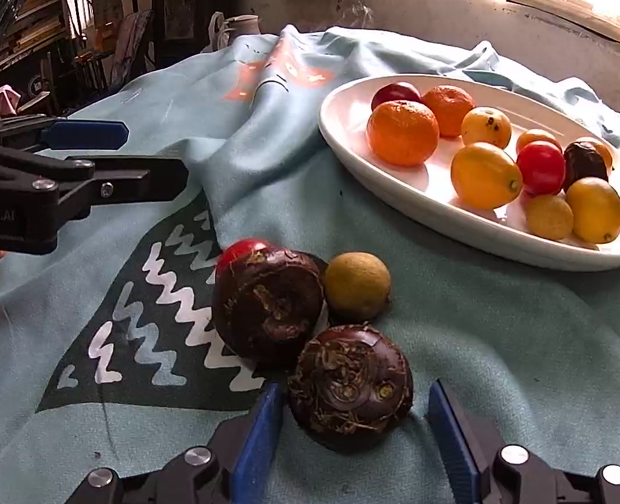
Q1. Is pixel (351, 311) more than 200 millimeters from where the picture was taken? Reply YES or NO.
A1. NO

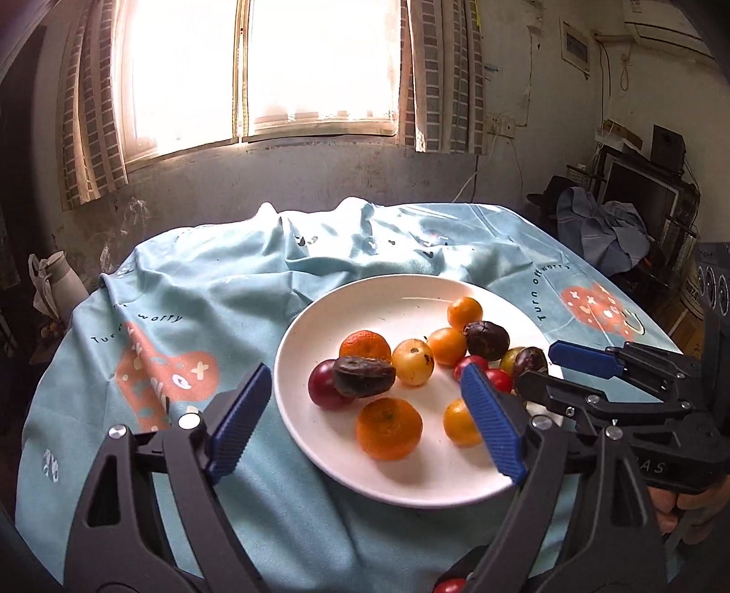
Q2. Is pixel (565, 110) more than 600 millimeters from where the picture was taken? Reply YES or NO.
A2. YES

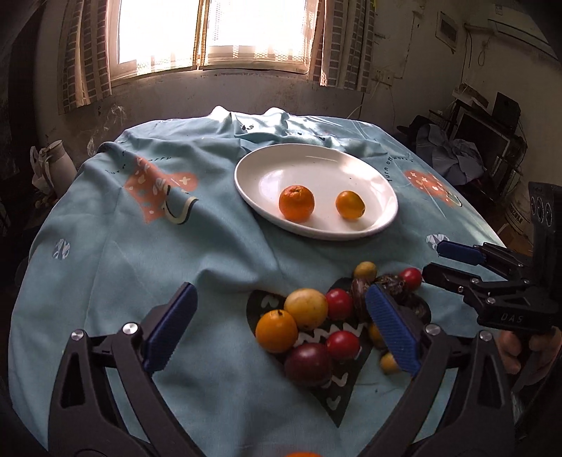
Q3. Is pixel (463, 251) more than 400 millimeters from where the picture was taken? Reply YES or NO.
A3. NO

